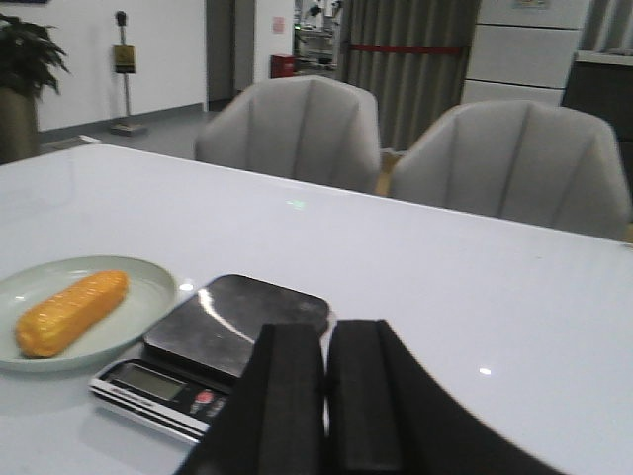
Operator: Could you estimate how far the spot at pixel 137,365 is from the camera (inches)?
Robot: approx. 16.4in
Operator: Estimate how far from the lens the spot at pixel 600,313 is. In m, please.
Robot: approx. 0.588m
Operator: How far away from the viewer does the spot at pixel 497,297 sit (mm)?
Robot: approx. 608mm
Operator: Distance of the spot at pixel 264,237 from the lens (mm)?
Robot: approx. 728mm
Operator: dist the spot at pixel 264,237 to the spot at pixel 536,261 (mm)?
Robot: approx. 397mm
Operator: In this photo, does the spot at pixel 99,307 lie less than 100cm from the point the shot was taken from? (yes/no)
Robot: yes
